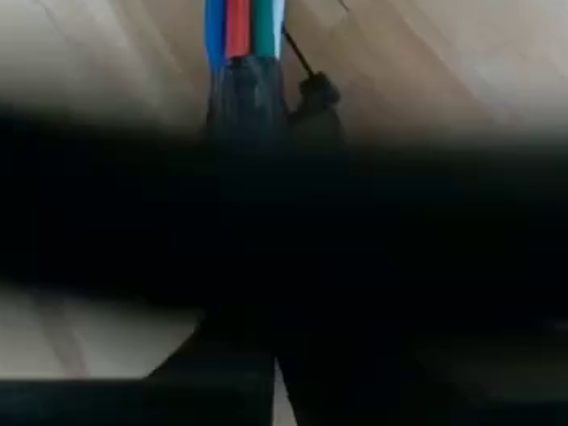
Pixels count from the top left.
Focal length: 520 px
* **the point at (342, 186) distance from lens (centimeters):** 8.2
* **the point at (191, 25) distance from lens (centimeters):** 8.6
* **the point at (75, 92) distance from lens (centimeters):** 8.7
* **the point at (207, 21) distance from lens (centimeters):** 8.4
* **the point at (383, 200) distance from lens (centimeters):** 8.1
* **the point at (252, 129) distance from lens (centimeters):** 8.2
